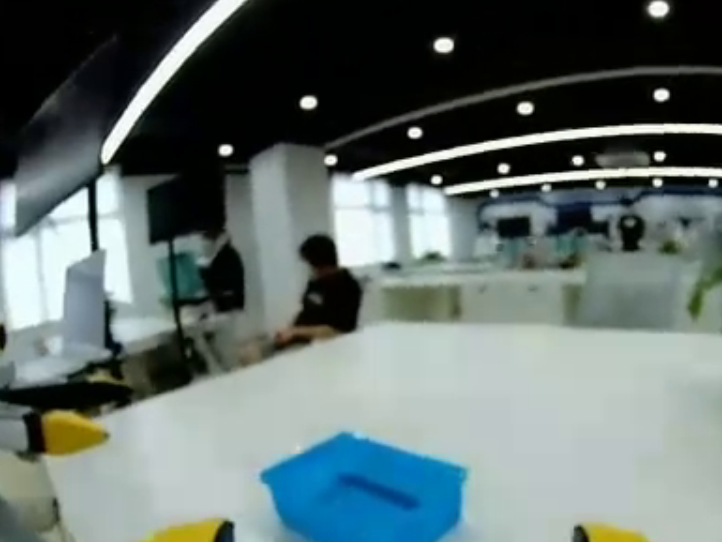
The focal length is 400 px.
For point [646, 396] and the container at [362, 499], which is farther from the camera?
Point [646, 396].

Need to know if point [683, 376] is further from the camera than point [649, 143]. Reply YES or NO.
NO.

Guess how far point [595, 225] is from the lens.
4575 mm.

i need the depth for point [653, 486]
269 mm.

